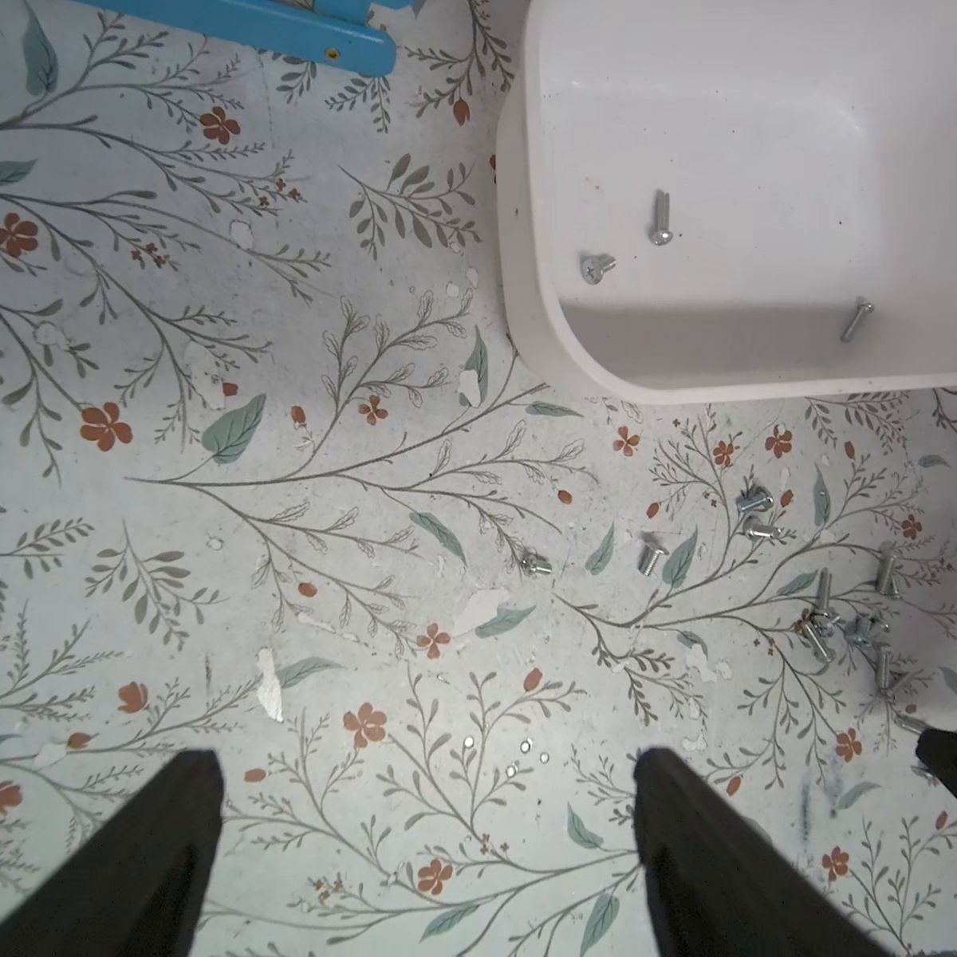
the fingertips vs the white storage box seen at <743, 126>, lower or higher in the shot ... lower
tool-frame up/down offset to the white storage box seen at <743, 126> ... 0.113 m up
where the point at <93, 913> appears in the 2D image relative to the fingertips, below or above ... below
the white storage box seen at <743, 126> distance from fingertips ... 0.321 m
